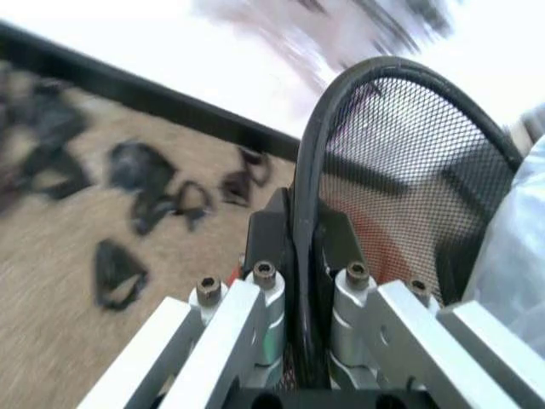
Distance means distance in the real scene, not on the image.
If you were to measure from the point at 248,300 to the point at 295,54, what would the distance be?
0.921 feet

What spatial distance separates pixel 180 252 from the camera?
1.279 feet

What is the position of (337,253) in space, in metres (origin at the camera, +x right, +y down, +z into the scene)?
(0.024, 0.013, 0.101)

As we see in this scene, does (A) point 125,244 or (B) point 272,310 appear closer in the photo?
(B) point 272,310

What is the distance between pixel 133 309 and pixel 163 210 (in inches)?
4.19

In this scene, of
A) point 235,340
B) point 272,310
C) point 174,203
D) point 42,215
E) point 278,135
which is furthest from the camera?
point 278,135

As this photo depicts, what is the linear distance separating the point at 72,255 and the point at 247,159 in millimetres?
280

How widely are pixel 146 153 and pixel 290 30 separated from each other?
24.2 cm

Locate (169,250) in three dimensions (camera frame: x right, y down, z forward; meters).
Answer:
(-0.141, 0.047, 0.382)

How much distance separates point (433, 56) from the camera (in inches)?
11.68

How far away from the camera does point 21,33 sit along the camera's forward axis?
12.16 inches

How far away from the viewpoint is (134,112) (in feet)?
1.33

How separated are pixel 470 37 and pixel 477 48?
13mm

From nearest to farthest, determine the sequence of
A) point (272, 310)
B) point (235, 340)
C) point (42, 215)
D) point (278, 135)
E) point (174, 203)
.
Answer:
point (235, 340), point (272, 310), point (42, 215), point (174, 203), point (278, 135)

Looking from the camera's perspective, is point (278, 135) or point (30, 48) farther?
point (278, 135)

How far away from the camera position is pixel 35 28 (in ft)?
1.00

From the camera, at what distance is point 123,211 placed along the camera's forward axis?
360mm

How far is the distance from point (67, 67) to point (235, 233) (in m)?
0.28

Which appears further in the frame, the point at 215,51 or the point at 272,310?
the point at 215,51

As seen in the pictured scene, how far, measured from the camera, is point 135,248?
0.36 m

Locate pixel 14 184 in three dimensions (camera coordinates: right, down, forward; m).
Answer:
(-0.285, -0.017, 0.304)

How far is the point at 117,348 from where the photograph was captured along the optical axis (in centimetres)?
31.8

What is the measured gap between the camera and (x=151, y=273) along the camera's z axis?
1.181 ft
